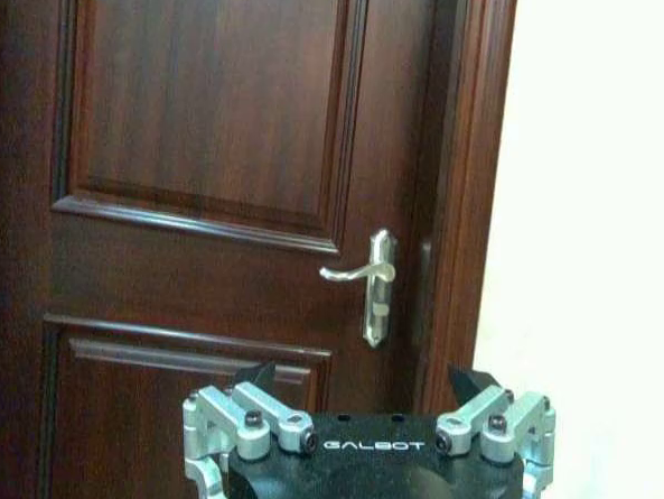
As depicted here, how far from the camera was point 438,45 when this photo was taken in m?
0.559

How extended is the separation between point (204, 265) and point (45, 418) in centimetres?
29.5

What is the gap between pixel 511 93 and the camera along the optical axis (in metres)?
0.508

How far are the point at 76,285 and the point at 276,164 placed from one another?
327 millimetres

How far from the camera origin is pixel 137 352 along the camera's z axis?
572 millimetres

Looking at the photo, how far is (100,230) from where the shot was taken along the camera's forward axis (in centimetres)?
55.9

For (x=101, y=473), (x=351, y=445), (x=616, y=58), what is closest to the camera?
(x=351, y=445)

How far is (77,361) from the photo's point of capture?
56.6 centimetres

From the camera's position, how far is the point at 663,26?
0.522 m

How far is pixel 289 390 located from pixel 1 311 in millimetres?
430

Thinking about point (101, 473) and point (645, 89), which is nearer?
point (645, 89)

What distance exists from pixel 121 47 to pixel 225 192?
8.48 inches

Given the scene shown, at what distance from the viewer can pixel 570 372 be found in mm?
535

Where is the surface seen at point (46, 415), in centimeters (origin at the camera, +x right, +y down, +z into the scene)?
(-43.3, 18.9, 56.8)

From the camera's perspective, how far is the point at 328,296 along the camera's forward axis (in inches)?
23.26

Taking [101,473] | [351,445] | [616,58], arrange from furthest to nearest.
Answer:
[101,473] > [616,58] > [351,445]

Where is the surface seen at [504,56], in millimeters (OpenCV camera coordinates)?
(229, -192, 479)

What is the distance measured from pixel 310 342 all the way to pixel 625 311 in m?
0.483

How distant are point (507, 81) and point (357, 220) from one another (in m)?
0.258

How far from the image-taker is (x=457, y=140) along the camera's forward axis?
0.491 m

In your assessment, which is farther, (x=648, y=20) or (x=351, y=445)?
(x=648, y=20)

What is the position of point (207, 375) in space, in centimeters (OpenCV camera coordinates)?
(-19.5, 14.8, 58.2)
